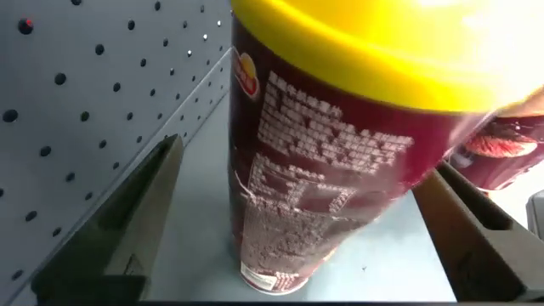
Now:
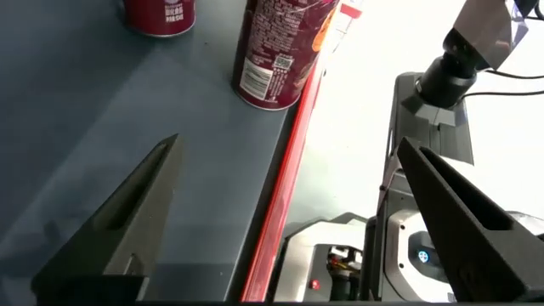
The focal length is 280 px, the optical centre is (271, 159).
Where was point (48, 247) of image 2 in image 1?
out of view
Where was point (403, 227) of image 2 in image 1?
out of view
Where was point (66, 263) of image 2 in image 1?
on the gripper
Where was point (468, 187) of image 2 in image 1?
on the gripper
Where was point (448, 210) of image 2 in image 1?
on the gripper
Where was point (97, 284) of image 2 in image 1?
on the gripper
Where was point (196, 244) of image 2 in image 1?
out of view
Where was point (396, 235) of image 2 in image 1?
out of view
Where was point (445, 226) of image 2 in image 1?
on the gripper
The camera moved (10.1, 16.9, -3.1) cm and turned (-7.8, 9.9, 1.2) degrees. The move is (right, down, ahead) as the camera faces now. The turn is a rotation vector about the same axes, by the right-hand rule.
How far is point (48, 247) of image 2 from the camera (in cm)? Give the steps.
In image 1: out of view, so can't triangulate
Depth by eye: about 16.3 cm
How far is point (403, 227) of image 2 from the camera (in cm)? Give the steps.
In image 1: out of view, so can't triangulate
Depth by eye: about 43.5 cm
